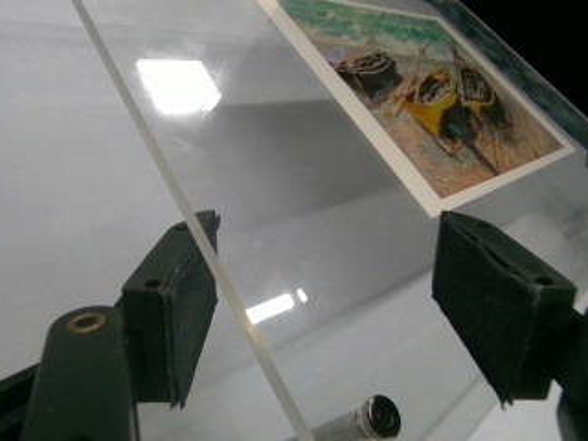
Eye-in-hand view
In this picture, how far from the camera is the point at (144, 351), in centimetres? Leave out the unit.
6.7
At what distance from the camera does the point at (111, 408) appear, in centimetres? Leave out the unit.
4.9
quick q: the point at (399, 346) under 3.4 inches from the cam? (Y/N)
N
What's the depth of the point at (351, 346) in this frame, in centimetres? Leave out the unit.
16.2
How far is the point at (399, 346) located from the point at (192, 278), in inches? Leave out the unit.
4.8
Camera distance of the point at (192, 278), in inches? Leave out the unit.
3.0
